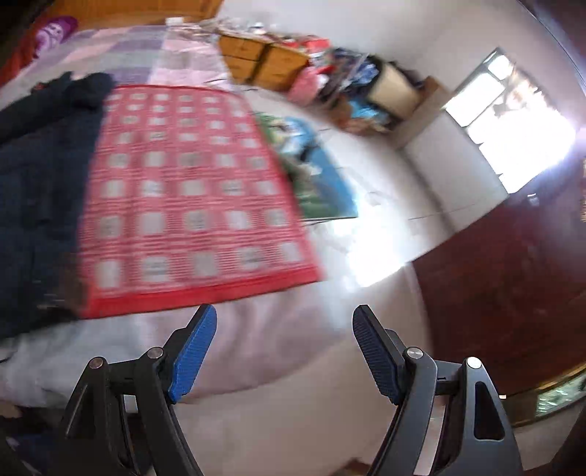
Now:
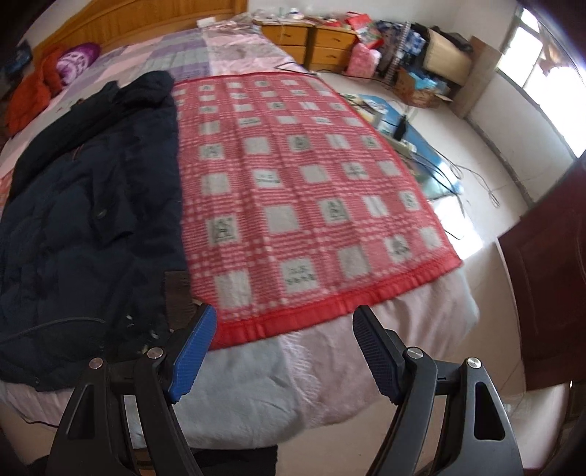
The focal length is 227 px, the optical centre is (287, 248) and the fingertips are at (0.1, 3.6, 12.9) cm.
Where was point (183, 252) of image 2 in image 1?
[77, 241]
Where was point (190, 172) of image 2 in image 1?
[98, 176]
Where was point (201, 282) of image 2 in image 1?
[85, 265]
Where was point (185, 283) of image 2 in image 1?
[74, 264]
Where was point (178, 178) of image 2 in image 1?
[87, 181]
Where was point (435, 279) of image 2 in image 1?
[286, 289]
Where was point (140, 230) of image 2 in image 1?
[54, 219]
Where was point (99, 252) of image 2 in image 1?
[26, 233]
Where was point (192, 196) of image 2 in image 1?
[94, 197]
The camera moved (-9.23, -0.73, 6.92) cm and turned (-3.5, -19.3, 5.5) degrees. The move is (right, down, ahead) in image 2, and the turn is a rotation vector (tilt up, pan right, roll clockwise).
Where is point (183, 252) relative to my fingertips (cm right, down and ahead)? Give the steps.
Same point in image 1: (77, 241)
Lens distortion: too large to triangulate
Depth by eye ~ 21.0 cm
Right of the camera ~ -10.5 cm
Down from the camera ~ 0.5 cm
From the fingertips = (right, down, depth) - fingertips = (-10.5, 0.5, 21.0) - (0.1, 3.6, 12.9) = (-10.6, -3.1, 8.1) cm
Is that point where the fingertips would close? no
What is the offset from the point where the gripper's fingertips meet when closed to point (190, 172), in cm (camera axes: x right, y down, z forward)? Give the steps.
Same point in image 1: (98, 176)
Lens distortion: too large to triangulate
Depth by eye ~ 29.8 cm
Right of the camera ~ -14.3 cm
Down from the camera ~ -11.2 cm
From the fingertips = (right, down, depth) - fingertips = (-14.3, -11.2, 29.8) - (0.1, 3.6, 12.9) = (-14.4, -14.8, 16.9) cm
Is that point where the fingertips would close? no
